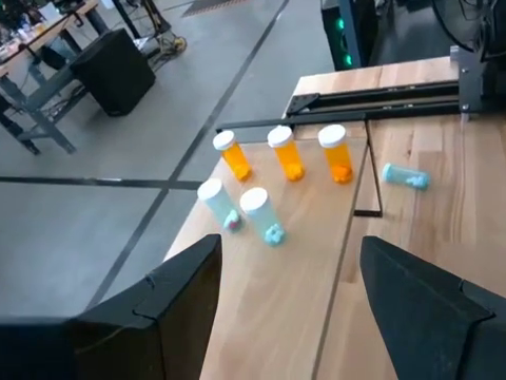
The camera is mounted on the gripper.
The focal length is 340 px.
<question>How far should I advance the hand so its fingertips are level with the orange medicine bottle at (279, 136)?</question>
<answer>Approximately 25.6 centimeters.</answer>
